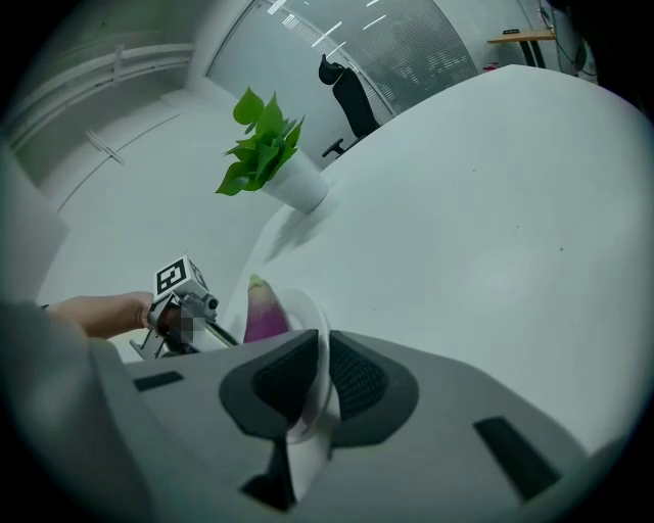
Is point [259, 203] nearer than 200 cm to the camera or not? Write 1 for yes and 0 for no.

1

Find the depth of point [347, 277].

Maybe 13.8 cm.

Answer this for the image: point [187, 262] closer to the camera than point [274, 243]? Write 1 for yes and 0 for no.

1

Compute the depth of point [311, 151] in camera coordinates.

I'd say 173.1 cm.

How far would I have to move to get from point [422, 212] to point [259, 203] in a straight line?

I get 148.5 cm.

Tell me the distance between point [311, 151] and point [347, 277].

approx 209.8 cm

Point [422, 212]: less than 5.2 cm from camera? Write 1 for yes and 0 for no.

0

